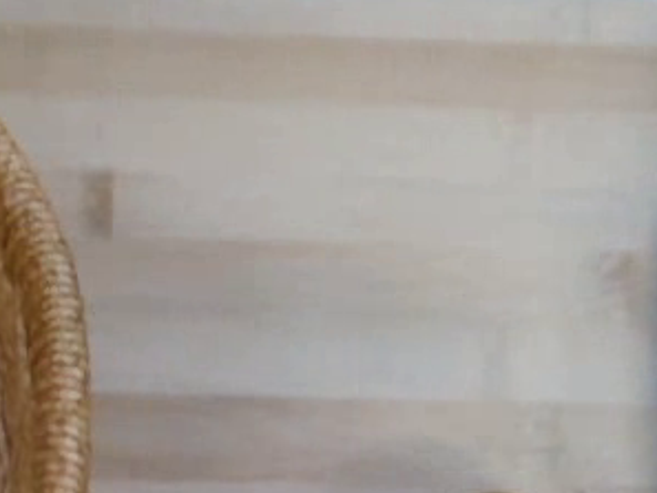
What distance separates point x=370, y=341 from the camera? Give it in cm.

37.1 centimeters

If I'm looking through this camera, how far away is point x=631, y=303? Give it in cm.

38.1 centimeters

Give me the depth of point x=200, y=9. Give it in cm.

42.0 centimeters

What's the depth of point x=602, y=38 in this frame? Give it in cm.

42.4 centimeters

